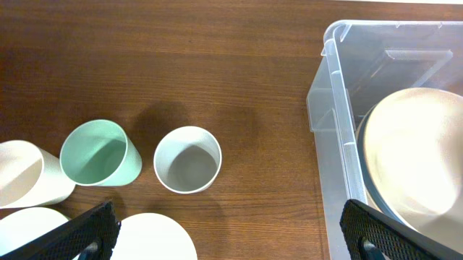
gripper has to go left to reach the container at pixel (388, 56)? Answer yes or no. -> No
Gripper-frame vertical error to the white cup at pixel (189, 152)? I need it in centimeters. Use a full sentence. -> For the arm to point straight at the white cup at pixel (189, 152), its up/down shift in gripper coordinates is 11.0 cm down.
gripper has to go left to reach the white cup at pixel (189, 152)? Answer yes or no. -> Yes
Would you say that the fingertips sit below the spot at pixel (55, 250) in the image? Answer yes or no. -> No.
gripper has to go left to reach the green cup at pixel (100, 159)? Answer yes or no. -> Yes
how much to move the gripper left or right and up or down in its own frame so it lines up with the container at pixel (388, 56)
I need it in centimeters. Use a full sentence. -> Aligning the claw with the container at pixel (388, 56) in the gripper's own frame takes 20.3 cm to the right and 2.5 cm up.
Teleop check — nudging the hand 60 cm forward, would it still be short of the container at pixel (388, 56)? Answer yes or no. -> No
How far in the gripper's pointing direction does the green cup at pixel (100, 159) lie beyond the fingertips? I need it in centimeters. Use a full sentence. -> The axial distance from the jaws to the green cup at pixel (100, 159) is 20.6 cm.
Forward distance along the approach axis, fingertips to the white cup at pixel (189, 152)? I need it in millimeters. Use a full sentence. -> The along-axis distance from the fingertips to the white cup at pixel (189, 152) works out to 226 mm.
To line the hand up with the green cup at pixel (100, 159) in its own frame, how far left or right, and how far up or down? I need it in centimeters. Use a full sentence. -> The in-plane displacement from the gripper axis to the green cup at pixel (100, 159) amounts to 18.6 cm to the left and 10.9 cm down.
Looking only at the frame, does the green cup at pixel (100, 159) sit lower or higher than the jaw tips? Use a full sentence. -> The green cup at pixel (100, 159) is higher in the frame.
